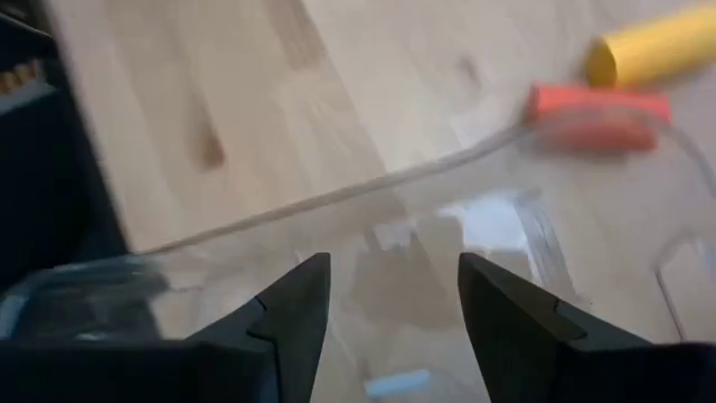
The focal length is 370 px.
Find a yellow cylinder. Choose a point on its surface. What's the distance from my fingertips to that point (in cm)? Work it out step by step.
Where the fingertips would meet: pixel (396, 266), depth: about 10.9 cm
Yellow cylinder: pixel (642, 54), depth: about 17.7 cm
Forward = object depth - fingertip depth = 17.7 - 10.9 = 6.8 cm
Right of the fingertips: about 12.8 cm
Down from the fingertips: about -9.2 cm
Straight-line distance = sqrt(forward^2 + right^2 + down^2) = sqrt(6.8^2 + 12.8^2 + (-9.2)^2) = 17.2 cm
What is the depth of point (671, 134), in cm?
19.6
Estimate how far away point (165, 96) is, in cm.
26.3
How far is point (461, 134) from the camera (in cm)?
21.8
